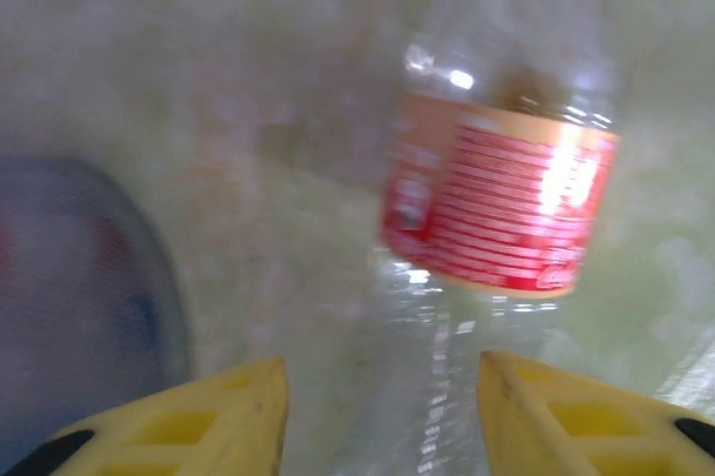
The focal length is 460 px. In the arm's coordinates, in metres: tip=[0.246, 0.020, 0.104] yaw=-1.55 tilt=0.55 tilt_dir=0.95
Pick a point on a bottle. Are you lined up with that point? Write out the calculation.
Bottle: at (507, 139)
Going straight down, the gripper lands at: (489, 266)
Gap right in the picture ≈ 0.018 m
Gap up in the picture ≈ 0.048 m
Picture right, in the arm's axes = (cos(yaw), sin(yaw)) = (cos(-1.55), sin(-1.55)) = (0.021, -1.000)
Picture up, in the arm's axes = (-sin(yaw), cos(yaw)) = (1.000, 0.021)
Move = gap right · picture right + gap up · picture up = 0.018 · (0.021, -1.000) + 0.048 · (1.000, 0.021) = (0.048, -0.017) m
New position = tip + move = (0.246, 0.020) + (0.048, -0.017) = (0.294, 0.003) m
Length of the move = √(0.048² + (-0.017)²) = 0.051 m
Lined up (within 0.02 m)? 0.051 ≥ 0.02, so no
